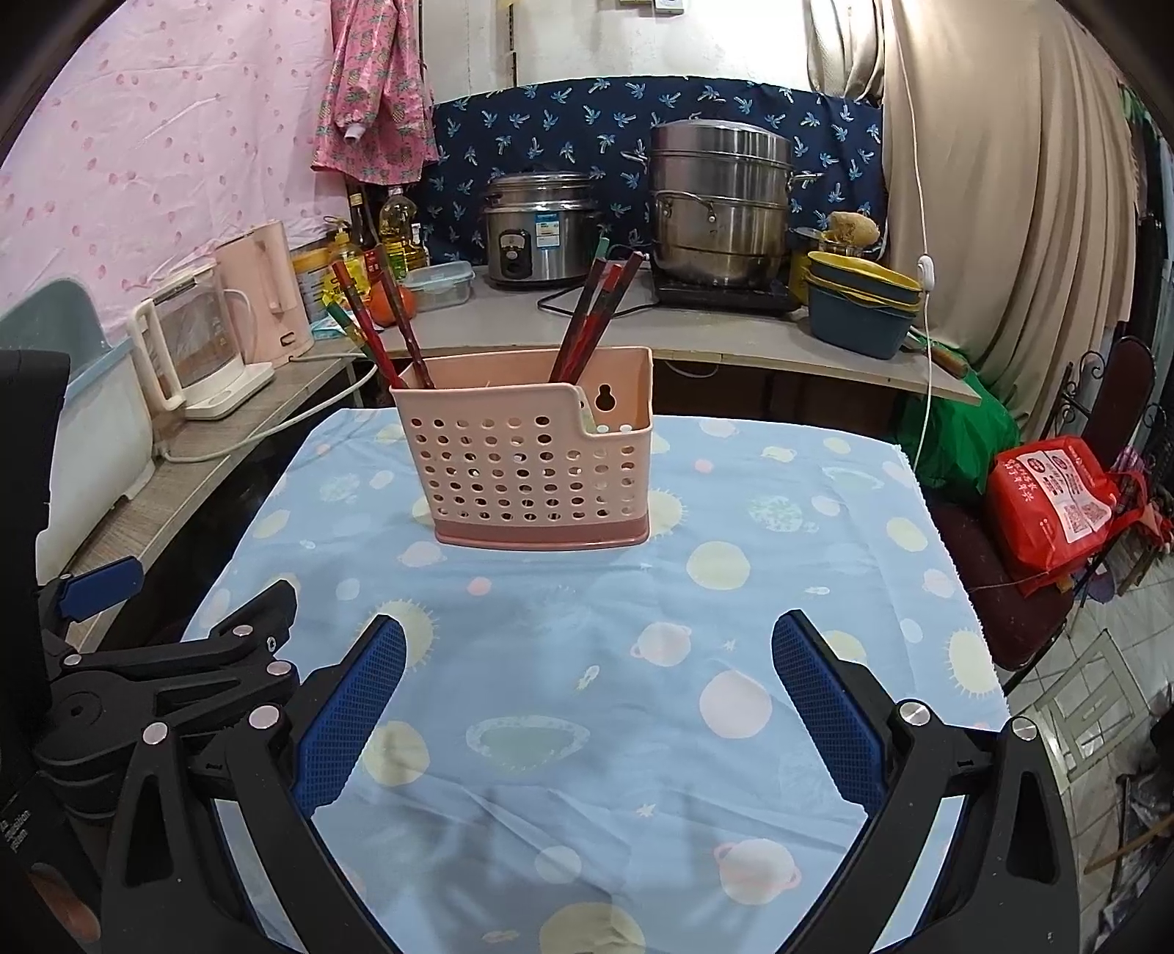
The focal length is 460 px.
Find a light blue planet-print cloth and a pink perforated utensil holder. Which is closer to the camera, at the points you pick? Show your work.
Light blue planet-print cloth: at (588, 763), depth: about 23.3 cm
Pink perforated utensil holder: at (511, 468), depth: about 32.7 cm
Compare the depths: 23.3 < 32.7
Closer to the camera: light blue planet-print cloth
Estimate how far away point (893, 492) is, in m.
0.411
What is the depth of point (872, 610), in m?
0.299
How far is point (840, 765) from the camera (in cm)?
6.5
